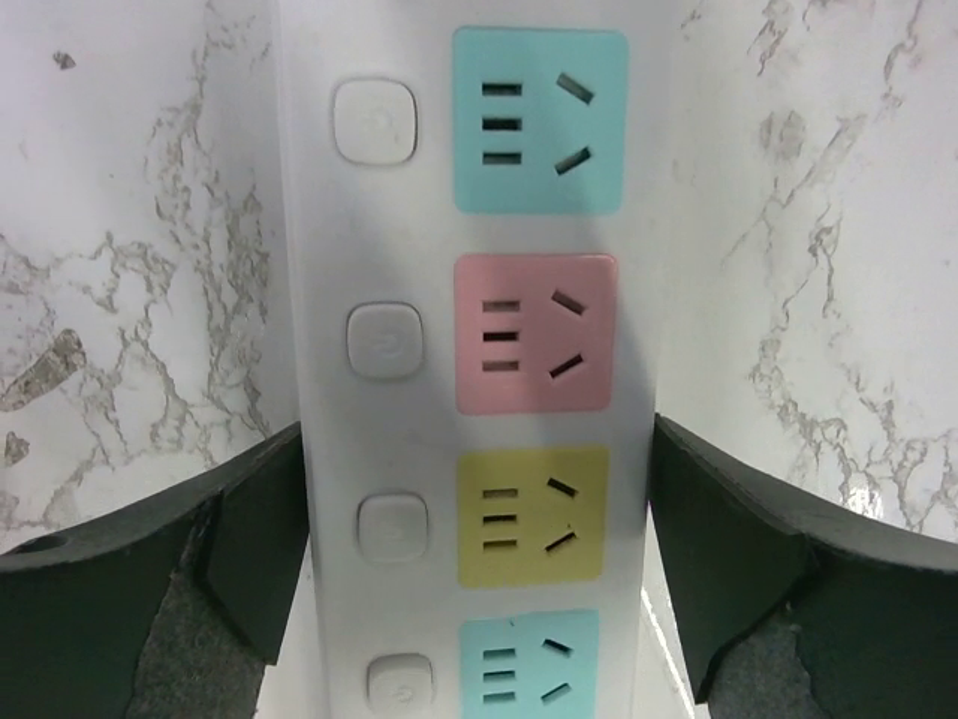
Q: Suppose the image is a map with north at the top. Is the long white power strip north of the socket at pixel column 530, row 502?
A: yes
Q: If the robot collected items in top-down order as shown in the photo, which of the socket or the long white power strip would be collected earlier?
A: the long white power strip
